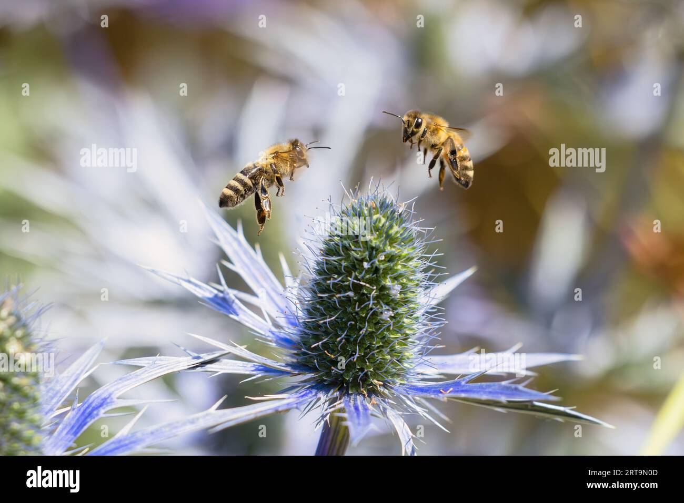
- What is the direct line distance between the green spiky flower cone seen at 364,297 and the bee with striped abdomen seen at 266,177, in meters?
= 0.024
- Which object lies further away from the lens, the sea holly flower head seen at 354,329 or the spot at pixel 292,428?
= spot at pixel 292,428
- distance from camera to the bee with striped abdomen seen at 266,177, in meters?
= 0.095
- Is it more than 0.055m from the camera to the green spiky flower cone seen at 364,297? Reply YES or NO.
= YES
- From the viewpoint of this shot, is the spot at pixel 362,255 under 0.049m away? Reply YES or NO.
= NO
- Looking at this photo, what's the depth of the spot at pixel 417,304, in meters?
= 0.086
